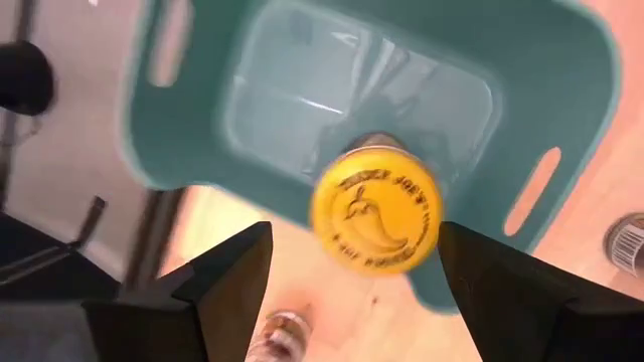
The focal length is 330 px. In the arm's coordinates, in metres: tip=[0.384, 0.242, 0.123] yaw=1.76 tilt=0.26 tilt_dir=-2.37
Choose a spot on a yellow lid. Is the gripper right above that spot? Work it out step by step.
Yellow lid: at (376, 204)
Going straight down, the gripper lands at: (355, 234)
Gap right in the image ~ 0.007 m
Gap up in the image ~ 0.011 m
Image right, in the arm's axes = (cos(yaw), sin(yaw)) = (cos(1.76), sin(1.76)) = (-0.188, 0.982)
Image up, in the arm's axes = (-sin(yaw), cos(yaw)) = (-0.982, -0.188)
Move = gap right * image right + gap up * image up = 0.007 * (-0.188, 0.982) + 0.011 * (-0.982, -0.188) = (-0.012, 0.005) m
New position = tip + move = (0.384, 0.242) + (-0.012, 0.005) = (0.372, 0.247) m
Distance to move = sqrt((-0.012)**2 + 0.005**2) = 0.013 m
Lined up (within 0.02 m)? 0.013 < 0.02, so yes
